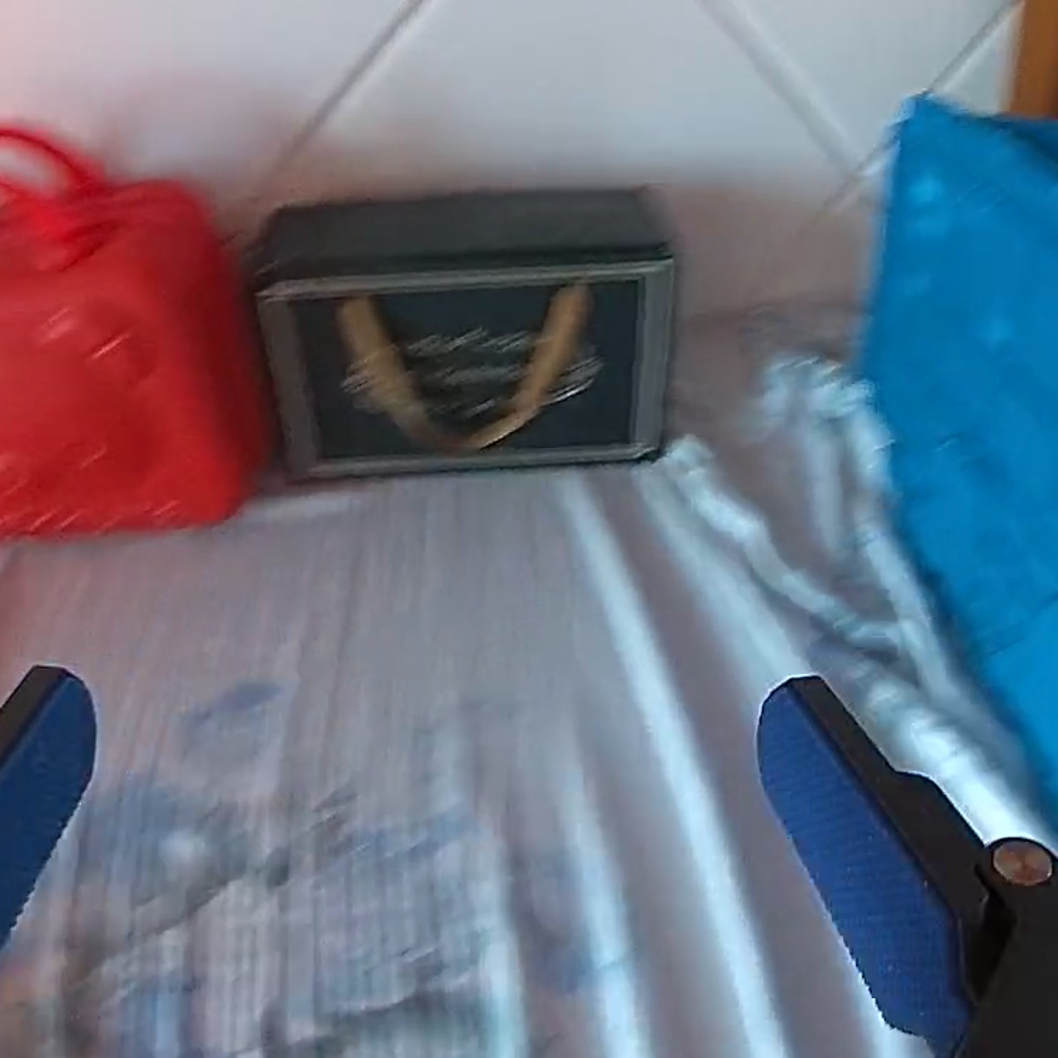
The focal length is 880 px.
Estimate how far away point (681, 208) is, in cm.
71.8
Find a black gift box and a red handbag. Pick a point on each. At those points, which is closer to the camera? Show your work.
Black gift box: at (465, 330), depth ≈ 56.1 cm
Red handbag: at (39, 363), depth ≈ 48.1 cm
Compare the depths: 48.1 < 56.1
Closer: red handbag
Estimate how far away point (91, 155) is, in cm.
59.6
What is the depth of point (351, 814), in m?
0.407
